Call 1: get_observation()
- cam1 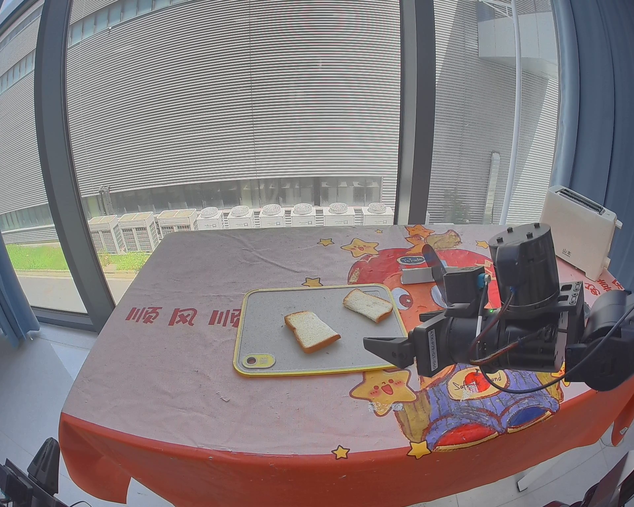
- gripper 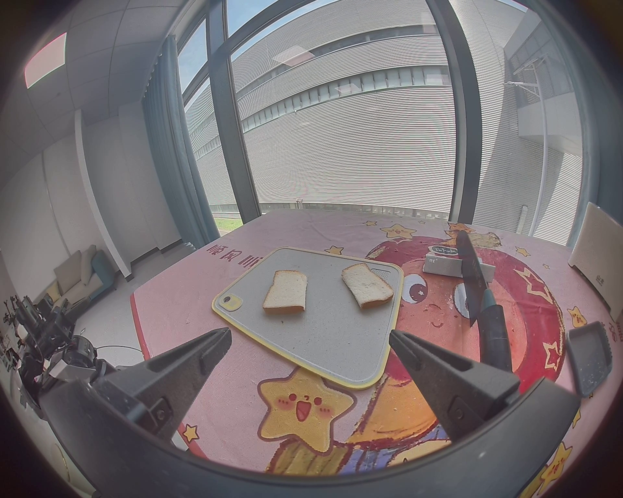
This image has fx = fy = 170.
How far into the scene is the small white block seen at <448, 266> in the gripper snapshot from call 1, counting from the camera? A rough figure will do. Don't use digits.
Two hundred fifteen millimetres

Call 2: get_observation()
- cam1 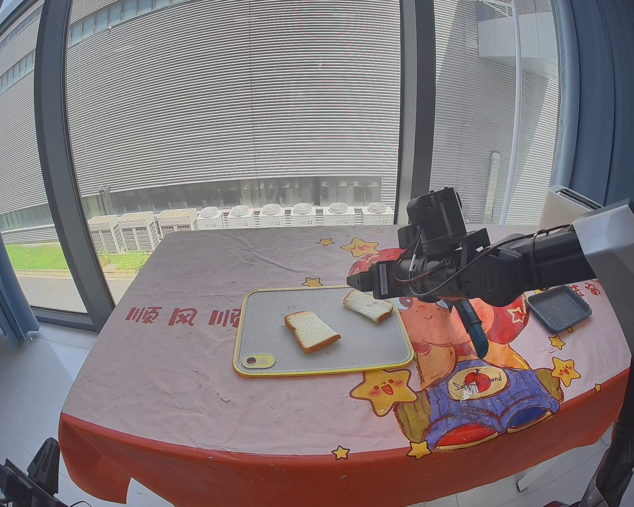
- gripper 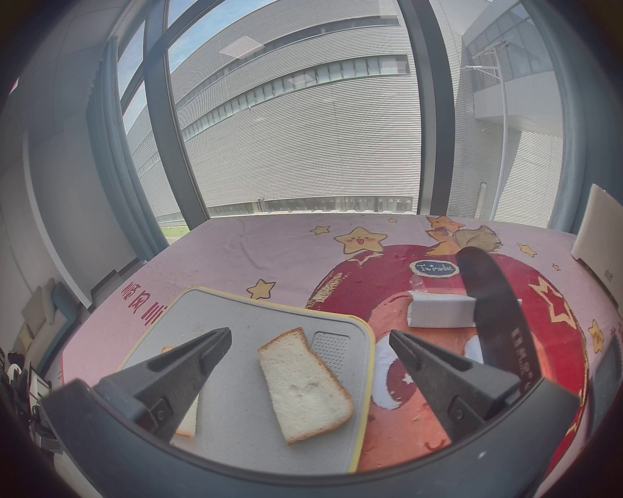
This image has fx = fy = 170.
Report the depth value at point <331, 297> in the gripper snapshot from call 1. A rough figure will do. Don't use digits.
Two hundred twenty-two millimetres

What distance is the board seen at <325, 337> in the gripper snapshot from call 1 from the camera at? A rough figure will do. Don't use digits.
One hundred seventy-one millimetres

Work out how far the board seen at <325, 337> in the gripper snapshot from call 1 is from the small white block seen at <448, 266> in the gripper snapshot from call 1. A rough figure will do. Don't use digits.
Two hundred eleven millimetres

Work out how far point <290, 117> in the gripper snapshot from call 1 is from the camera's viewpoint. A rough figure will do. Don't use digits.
Nine hundred thirteen millimetres

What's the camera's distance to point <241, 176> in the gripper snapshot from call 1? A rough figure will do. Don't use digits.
One thousand two hundred seventy-six millimetres

